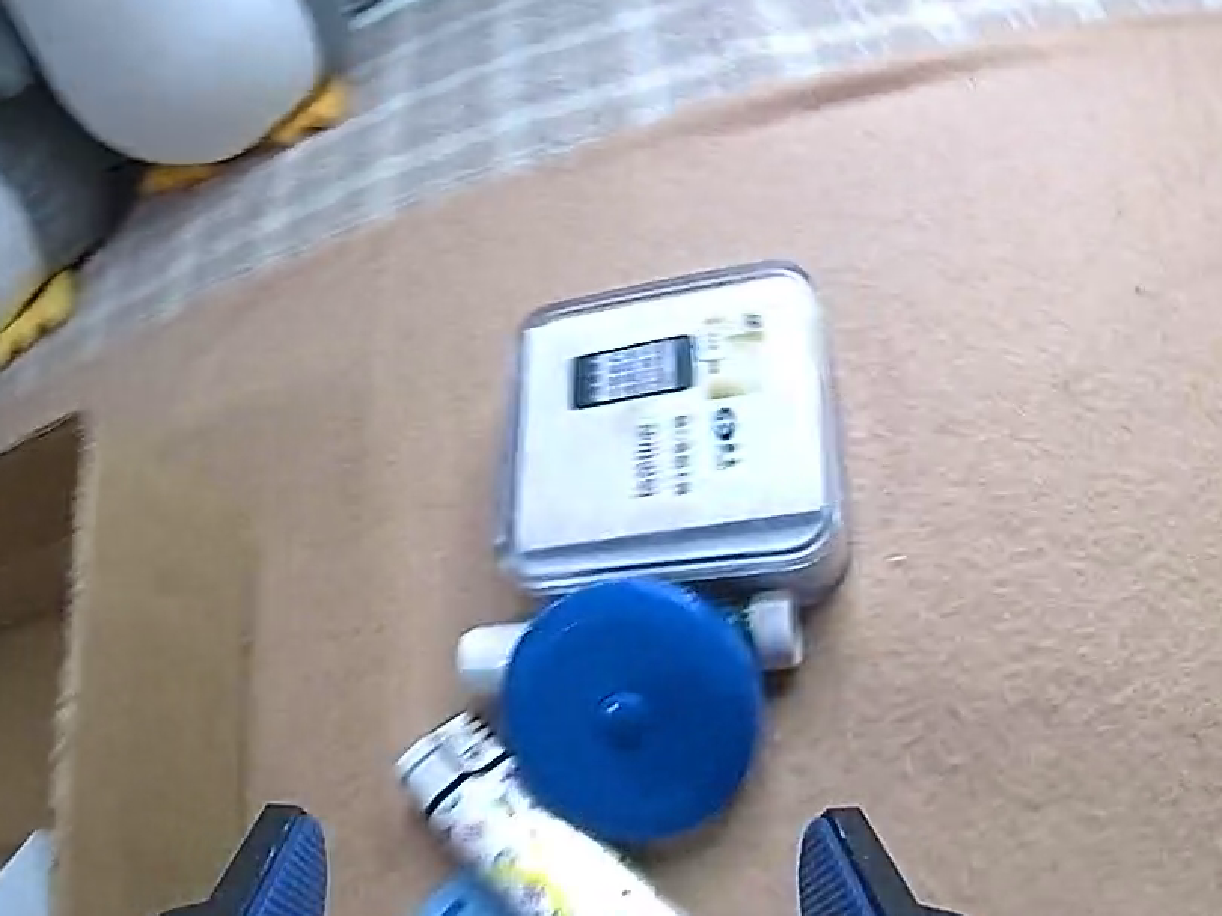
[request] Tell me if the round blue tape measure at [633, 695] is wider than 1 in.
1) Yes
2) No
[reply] 1
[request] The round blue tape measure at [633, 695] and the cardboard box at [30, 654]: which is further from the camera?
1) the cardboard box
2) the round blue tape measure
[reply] 1
